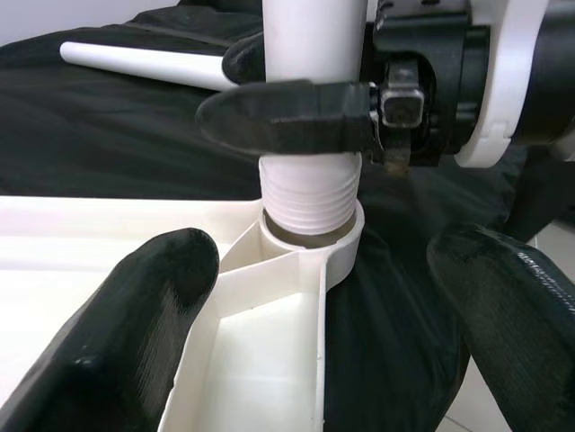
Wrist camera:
(1) If I'm looking through this camera, how far away is the socket at <307, 239> (metres)? Return JSON.
Solution: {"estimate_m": 0.172}
(2) Quick one: depth of the point at <64, 59> (metres)? Return JSON.
Solution: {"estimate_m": 0.422}
(3) What distance is the point at <357, 260> from the camera at (metres)? Return JSON.
Solution: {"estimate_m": 0.209}
(4) By what amount is the point at <379, 303> deeper than the point at <282, 402> (metres)? Return JSON.
Solution: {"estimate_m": 0.045}
